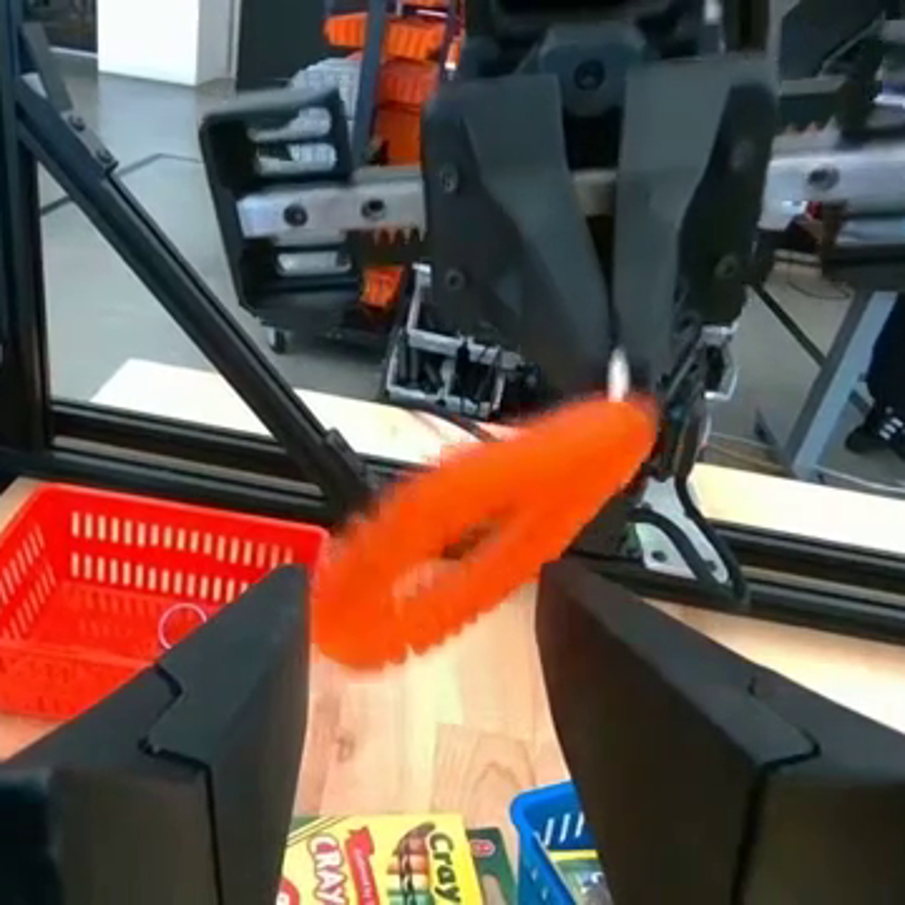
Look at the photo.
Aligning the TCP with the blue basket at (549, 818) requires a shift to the right.
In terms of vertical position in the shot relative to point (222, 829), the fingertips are further up.
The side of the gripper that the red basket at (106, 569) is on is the left.
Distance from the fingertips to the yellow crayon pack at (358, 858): 24.7 centimetres.
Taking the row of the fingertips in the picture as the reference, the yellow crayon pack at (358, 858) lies below it.
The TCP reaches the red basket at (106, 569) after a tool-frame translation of 13.7 centimetres left, 15.2 centimetres down and 28.5 centimetres forward.
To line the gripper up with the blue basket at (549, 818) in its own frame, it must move 17.3 centimetres down.
